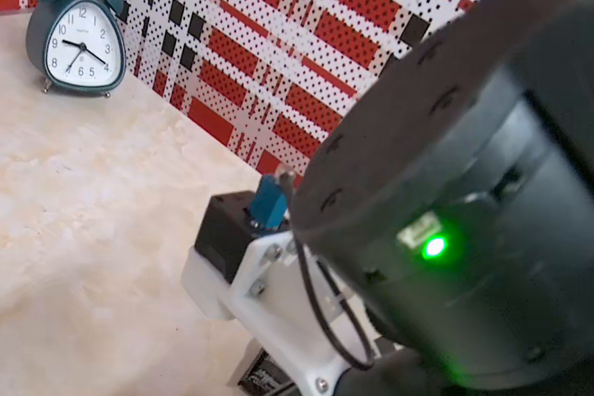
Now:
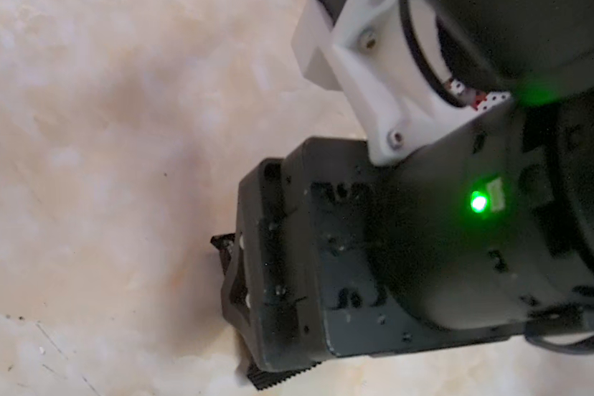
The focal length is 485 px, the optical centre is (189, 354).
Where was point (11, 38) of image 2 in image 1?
[69, 233]
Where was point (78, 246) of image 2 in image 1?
[111, 378]
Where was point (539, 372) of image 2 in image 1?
out of view
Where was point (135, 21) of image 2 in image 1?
[157, 223]
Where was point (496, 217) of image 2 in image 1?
moved
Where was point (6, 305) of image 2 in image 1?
out of view
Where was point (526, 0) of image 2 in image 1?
moved
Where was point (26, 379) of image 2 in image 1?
out of view
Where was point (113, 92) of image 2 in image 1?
[140, 271]
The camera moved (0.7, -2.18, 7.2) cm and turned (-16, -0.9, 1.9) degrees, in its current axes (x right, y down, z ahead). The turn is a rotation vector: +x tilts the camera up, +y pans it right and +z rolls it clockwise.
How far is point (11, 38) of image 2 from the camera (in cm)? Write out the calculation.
Same point in image 1: (69, 233)
Lens distortion: small, but non-square pixels can throw off triangulation
Depth by eye: about 27.4 cm
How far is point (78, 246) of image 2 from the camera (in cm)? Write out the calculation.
Same point in image 1: (111, 378)
Lens distortion: small, but non-square pixels can throw off triangulation
Depth by eye: about 23.9 cm
